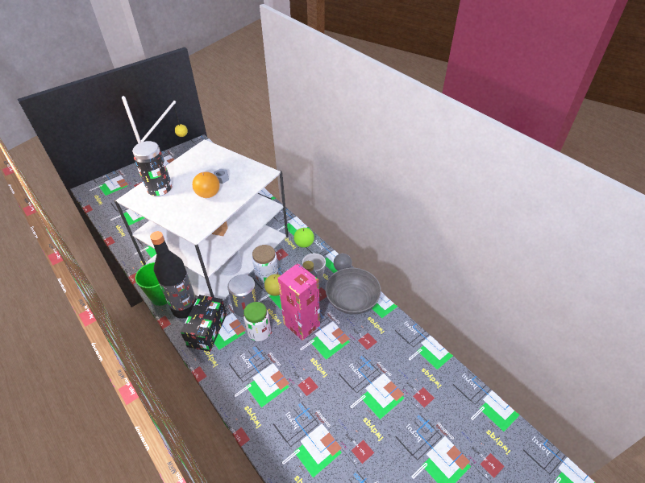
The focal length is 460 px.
### Is the distance from the camera to the can at (x=242, y=292) greater than the distance to the spot at pixel (x=523, y=7)?
no

### need distance the spot at pixel (x=478, y=173) to the jar at (x=257, y=321)
No need to be exact. Say it as you would aloud.
seventy-five centimetres

### Estimate depth: the box at (x=204, y=323). No need to be exact. Say it as you would aloud.
one hundred nineteen centimetres

### what is distance of the spot at pixel (x=265, y=263) to the camera
No need to be exact. Say it as you would aloud.
one hundred thirty-one centimetres

### Could you check if the jar at (x=257, y=321) is closer to the camera than 80 centimetres?
no

### Between the spot at pixel (x=211, y=255) and the spot at pixel (x=518, y=122), how much farther out is the latter? No need to be exact. Say it as you would aloud.
ninety-eight centimetres

### Say whether the spot at pixel (x=215, y=312) is located less than 90 centimetres from the camera that shot this.
no

